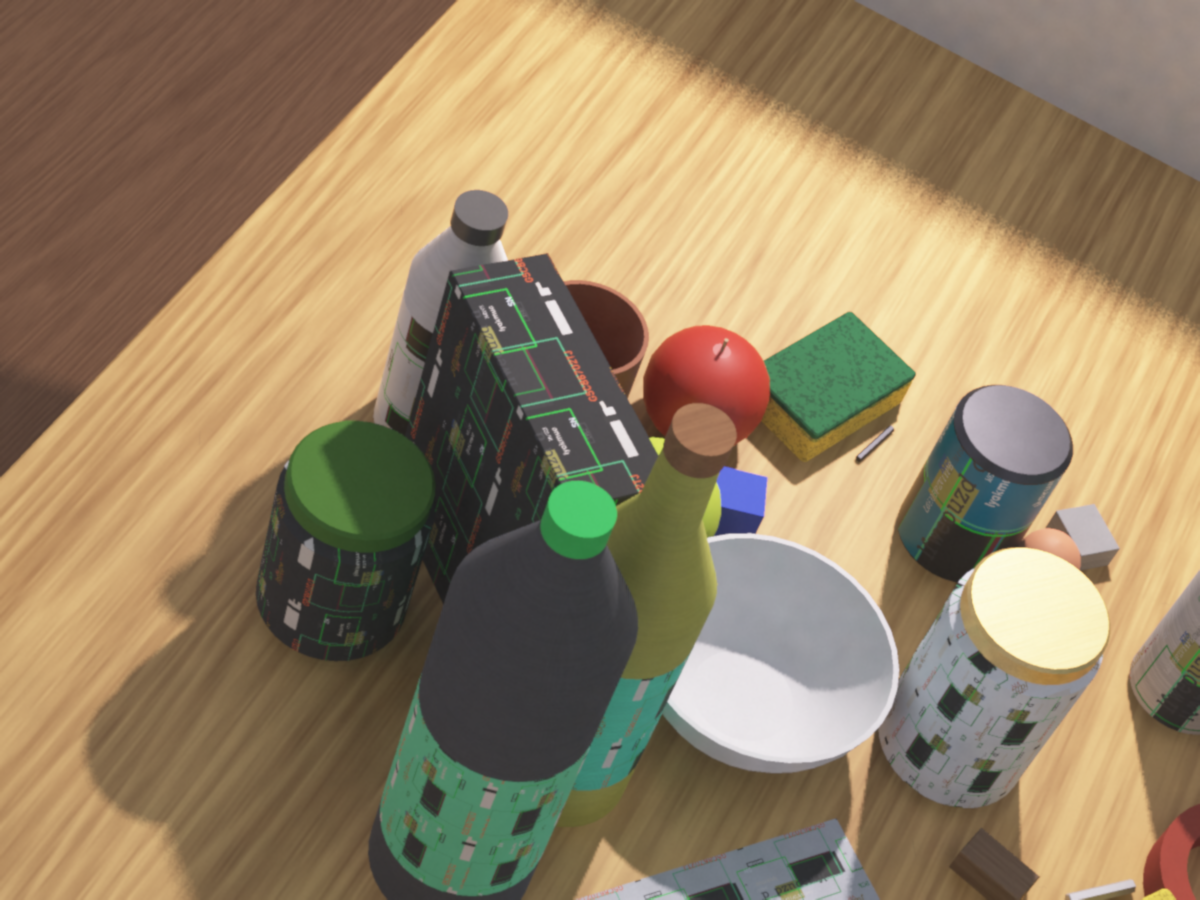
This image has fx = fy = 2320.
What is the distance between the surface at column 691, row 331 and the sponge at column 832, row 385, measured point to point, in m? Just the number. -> 0.11
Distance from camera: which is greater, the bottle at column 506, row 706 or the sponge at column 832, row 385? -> sponge
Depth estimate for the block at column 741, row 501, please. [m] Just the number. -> 1.38
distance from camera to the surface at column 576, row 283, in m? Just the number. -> 1.40
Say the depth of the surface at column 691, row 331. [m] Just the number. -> 1.41
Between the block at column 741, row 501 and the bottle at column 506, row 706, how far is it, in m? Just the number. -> 0.38
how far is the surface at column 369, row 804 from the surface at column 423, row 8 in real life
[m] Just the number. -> 1.83
